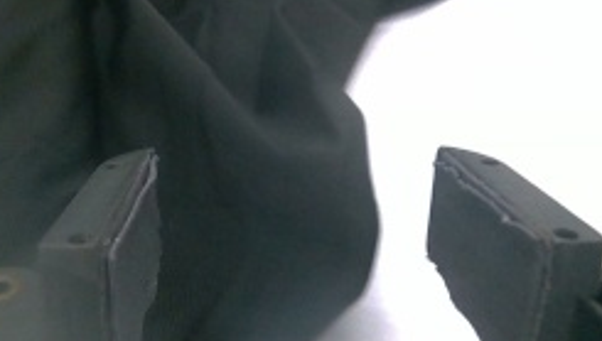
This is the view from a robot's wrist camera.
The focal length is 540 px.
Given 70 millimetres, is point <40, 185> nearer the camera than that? No.
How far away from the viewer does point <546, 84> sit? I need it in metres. Roughly 0.190 metres.
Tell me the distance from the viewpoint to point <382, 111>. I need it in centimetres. Roughly 18.3 centimetres.
